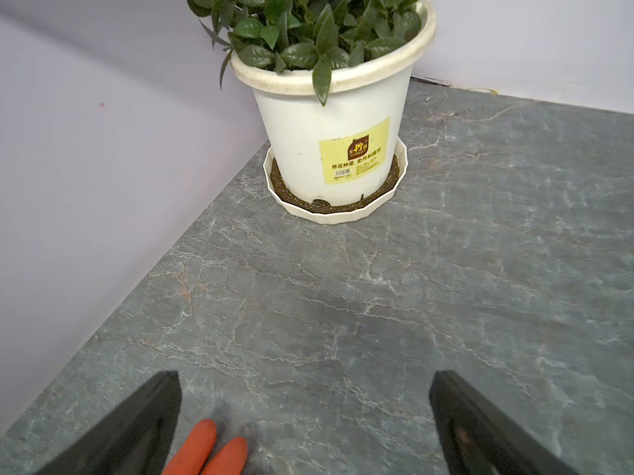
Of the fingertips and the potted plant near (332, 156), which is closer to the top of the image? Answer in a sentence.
The potted plant near (332, 156) is closer to the top edge than the fingertips.

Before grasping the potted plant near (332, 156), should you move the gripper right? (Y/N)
Y

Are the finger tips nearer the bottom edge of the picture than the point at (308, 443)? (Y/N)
N.

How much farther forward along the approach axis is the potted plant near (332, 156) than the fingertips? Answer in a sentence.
Along the gripper's pointing direction, the potted plant near (332, 156) lies ahead of the fingertips by 17.2 centimeters.

